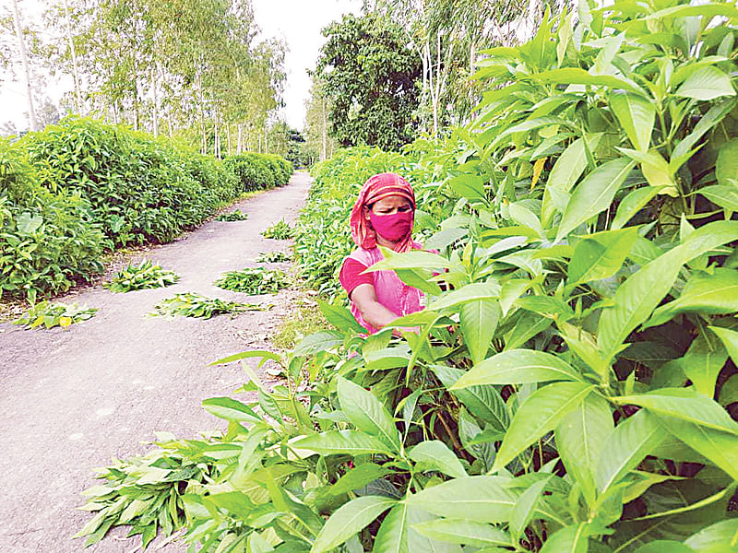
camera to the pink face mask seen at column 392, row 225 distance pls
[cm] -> I'd say 214.7 centimetres.
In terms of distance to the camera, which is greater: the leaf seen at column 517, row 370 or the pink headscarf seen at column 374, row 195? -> The pink headscarf, it's more distant.
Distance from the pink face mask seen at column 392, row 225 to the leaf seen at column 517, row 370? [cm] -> That's roughly 135.2 centimetres.
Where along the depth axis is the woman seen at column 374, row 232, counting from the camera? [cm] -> The woman seen at column 374, row 232 sits about 218.4 centimetres away.
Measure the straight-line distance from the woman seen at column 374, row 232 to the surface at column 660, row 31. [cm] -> Looks like 129.0 centimetres.
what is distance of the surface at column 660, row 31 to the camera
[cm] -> Looks like 100.4 centimetres.
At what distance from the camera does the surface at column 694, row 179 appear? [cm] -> It's about 98.0 centimetres away.
